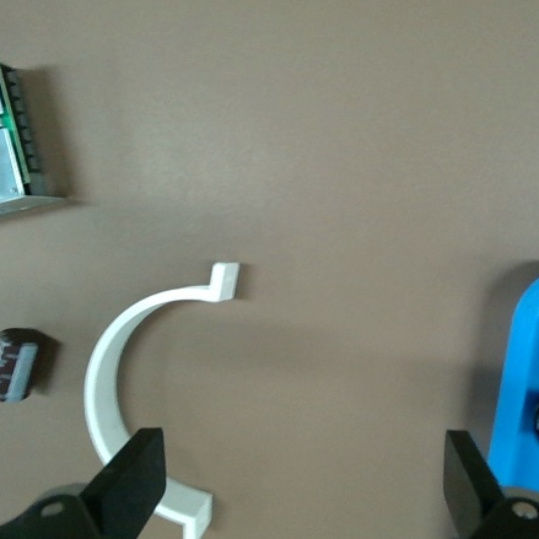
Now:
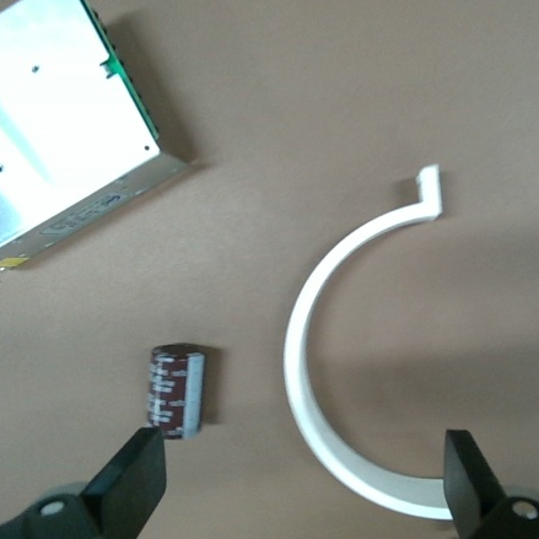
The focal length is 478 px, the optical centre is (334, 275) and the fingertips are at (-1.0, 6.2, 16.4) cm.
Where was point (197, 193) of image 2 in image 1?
[68, 221]
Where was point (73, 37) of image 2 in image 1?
out of view
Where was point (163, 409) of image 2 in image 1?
out of view
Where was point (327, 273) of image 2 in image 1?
[128, 318]
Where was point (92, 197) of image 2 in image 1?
out of view
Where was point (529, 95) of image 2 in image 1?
[329, 224]
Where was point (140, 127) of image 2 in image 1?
[13, 173]
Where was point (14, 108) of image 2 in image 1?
out of view
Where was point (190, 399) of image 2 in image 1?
[17, 376]
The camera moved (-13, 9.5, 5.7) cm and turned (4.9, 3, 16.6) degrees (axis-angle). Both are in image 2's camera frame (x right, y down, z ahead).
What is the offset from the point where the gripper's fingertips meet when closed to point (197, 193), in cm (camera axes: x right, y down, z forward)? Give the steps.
Match in image 1: (68, 221)
Lens distortion: small
Without the rotation = (68, 221) rotated by (-4.9, -3, -16.6) degrees = (36, 345)
Disparity in x = 36 - 197 = -161 px
Pixels from centre = 36 - 334 = -298 px
Depth = (focal length * move right - pixels from centre * move ahead) / disparity = (478 * (-13) - (-298) * 5.7) / (-161) = (-6214 - (-1698.6)) / (-161) = -4515.4 / (-161) = 28.0 cm
Right of the camera = (x - centre x) * depth / focal length = (197 - 334) * 28.0 / 478 = -8.0 cm
Down from the camera = (y - centre y) * depth / focal length = (193 - 275) * 28.0 / 478 = -4.8 cm
Offset = (right, down, depth) - fingertips = (-8.0, -4.8, 28.0) - (-1.0, 6.2, 16.4) = (-7.0, -11.0, 11.6) cm
If I closed now, would that point be between the fingertips? no
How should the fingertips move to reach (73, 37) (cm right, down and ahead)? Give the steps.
Match in image 1: out of view, so can't triangulate
Estimated depth ~ 23.2 cm
Right of the camera ~ -12.9 cm
Down from the camera ~ -11.7 cm
Offset = (right, down, depth) - fingertips = (-12.9, -11.7, 23.2) - (-1.0, 6.2, 16.4) = (-11.9, -17.9, 6.8) cm
If I closed now, would that point be between the fingertips? no
